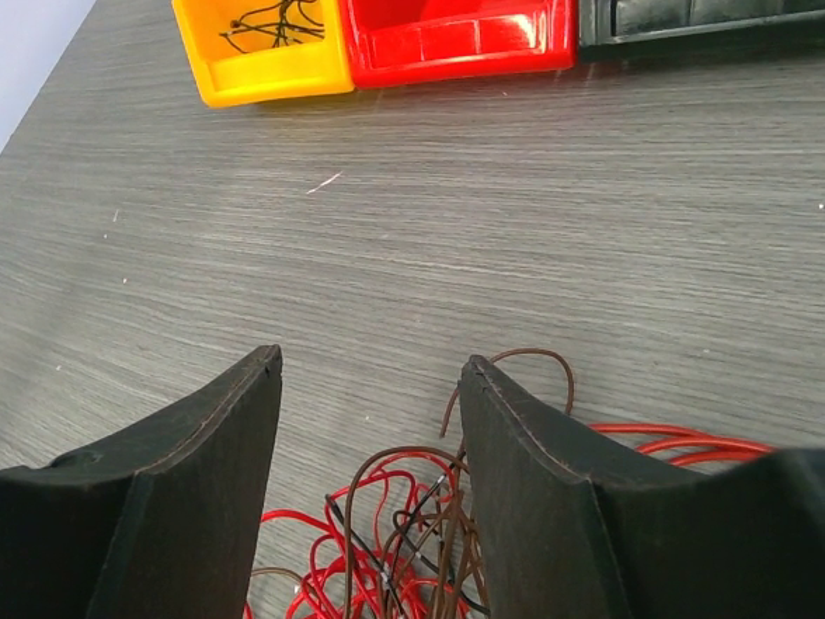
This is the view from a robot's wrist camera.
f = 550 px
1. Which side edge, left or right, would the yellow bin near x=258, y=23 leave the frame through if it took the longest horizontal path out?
right
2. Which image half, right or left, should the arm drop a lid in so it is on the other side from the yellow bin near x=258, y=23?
right
